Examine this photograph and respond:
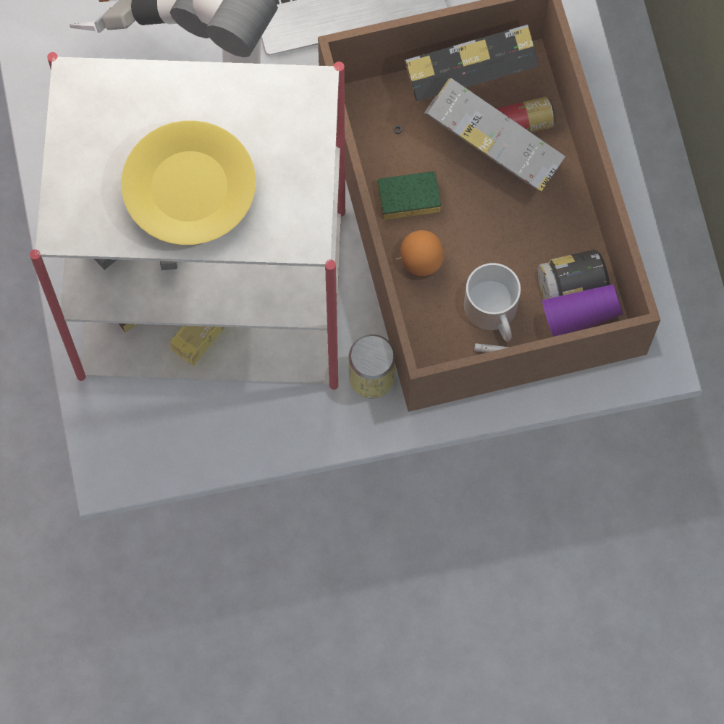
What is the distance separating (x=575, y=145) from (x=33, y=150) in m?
0.905

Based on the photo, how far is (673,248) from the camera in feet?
14.187

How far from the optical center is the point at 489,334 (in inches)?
141.51

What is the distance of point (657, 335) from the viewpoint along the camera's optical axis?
3.598 meters

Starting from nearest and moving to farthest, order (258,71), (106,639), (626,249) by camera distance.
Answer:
(258,71), (626,249), (106,639)

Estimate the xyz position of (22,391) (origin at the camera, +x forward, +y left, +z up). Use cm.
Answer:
(422.7, 65.0, -5.6)

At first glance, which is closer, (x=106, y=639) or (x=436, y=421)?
(x=436, y=421)

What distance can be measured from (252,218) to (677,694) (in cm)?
146.3

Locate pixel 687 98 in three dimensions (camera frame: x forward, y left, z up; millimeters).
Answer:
(4291, -631, 511)

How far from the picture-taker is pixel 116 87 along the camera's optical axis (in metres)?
3.134

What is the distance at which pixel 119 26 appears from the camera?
11.566 ft

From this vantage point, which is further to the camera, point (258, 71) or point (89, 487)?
point (89, 487)

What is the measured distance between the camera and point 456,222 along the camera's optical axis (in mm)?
3656

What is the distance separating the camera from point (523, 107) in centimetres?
366.5

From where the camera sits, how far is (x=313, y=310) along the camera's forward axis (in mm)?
3314

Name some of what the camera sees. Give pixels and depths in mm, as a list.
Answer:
- mug [492,297]: 3610 mm
- plate [188,182]: 3084 mm

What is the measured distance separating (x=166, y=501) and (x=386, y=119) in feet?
2.445

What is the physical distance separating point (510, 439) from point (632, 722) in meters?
0.578
